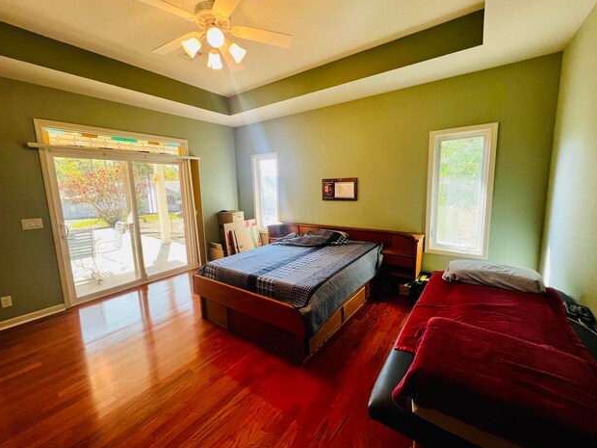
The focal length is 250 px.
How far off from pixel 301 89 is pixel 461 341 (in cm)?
319

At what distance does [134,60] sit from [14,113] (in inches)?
52.6

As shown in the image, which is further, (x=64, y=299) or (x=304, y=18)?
(x=64, y=299)

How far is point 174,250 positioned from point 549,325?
182 inches

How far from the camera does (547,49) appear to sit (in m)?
2.29

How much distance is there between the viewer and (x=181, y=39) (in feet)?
6.24

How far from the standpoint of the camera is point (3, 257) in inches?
101

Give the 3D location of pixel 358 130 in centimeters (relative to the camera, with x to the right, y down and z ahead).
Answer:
(85, -133, 351)

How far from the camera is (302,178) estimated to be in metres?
4.14

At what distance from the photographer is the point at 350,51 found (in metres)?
2.74

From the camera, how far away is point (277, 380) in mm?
1829

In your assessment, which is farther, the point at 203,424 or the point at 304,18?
the point at 304,18

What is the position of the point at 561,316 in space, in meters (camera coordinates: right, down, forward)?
(1.63, 0.57, 1.55)

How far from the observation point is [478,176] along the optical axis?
2.84m

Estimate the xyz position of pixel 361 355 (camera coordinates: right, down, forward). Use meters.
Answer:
(0.52, 1.10, 2.07)

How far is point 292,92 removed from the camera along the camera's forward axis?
10.9 ft

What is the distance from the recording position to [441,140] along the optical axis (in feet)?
9.85

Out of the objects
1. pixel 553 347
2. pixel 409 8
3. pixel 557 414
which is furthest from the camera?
pixel 409 8

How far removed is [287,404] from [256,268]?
1.20m

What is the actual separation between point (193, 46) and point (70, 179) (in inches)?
94.9

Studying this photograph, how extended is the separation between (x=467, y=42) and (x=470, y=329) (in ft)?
7.98

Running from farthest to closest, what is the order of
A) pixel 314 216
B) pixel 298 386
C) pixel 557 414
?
pixel 314 216 → pixel 298 386 → pixel 557 414

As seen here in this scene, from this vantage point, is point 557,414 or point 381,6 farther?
point 381,6
